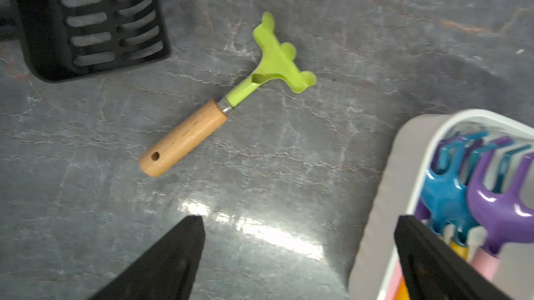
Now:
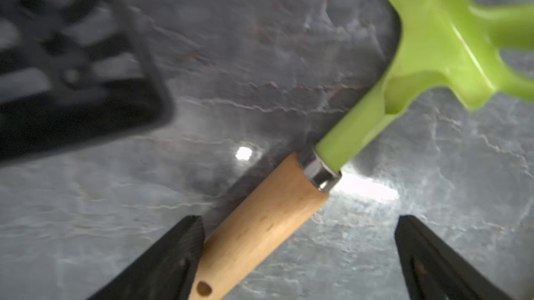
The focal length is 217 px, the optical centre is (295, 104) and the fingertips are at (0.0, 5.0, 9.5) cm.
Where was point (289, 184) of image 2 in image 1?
[209, 107]
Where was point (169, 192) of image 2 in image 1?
[149, 122]
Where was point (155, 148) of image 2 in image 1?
[149, 96]
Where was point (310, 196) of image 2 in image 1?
[219, 113]
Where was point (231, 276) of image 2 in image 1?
[175, 151]
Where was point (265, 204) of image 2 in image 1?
[197, 115]
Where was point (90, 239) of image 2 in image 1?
[95, 149]
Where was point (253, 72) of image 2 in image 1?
[201, 64]
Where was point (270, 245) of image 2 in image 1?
[198, 136]
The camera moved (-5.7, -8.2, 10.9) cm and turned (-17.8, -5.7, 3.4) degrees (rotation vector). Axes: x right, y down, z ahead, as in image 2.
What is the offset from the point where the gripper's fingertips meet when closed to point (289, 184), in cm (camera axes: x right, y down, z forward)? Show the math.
Same point in image 1: (209, 107)
Lens distortion: small
With the camera's turn undone = (209, 107) rotated by (17.8, 5.7, -3.4) degrees = (229, 43)
Shift in y = 43 - 184 = -141 px
Pixels from centre = 43 - 104 = -61 px
Depth = (focal length * move down - pixels from centre * move ahead) / shift = (217 * (-8.2) - (-61) * 10.9) / (-141) = (-1779.4 - (-664.9)) / (-141) = -1114.5 / (-141) = 7.9 cm
Right of the camera = (x - centre x) * depth / focal length = (289 - 295) * 7.9 / 217 = -0.2 cm
Down from the camera = (y - centre y) * depth / focal length = (184 - 104) * 7.9 / 217 = 2.9 cm
Offset = (right, down, depth) - fingertips = (-0.2, 2.9, 7.9) - (0.0, 5.0, 9.5) = (-0.2, -2.1, -1.6) cm
Would closing now pinch that exact spot? no
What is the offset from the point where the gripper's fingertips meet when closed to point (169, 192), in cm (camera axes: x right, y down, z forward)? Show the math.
Same point in image 1: (149, 122)
Lens distortion: small
With the camera's turn undone = (149, 122) rotated by (17.8, 5.7, -3.4) degrees = (176, 62)
Shift in y = 62 - 192 = -130 px
Pixels from centre = 62 - 104 = -42 px
Depth = (focal length * move down - pixels from centre * move ahead) / shift = (217 * (-8.2) - (-42) * 10.9) / (-130) = (-1779.4 - (-457.8)) / (-130) = -1321.6 / (-130) = 10.2 cm
Right of the camera ~ -5.9 cm
Down from the camera ~ 3.9 cm
Offset = (right, down, depth) - fingertips = (-5.9, 3.9, 10.2) - (0.0, 5.0, 9.5) = (-5.9, -1.1, 0.7) cm
Would closing now pinch that exact spot? no
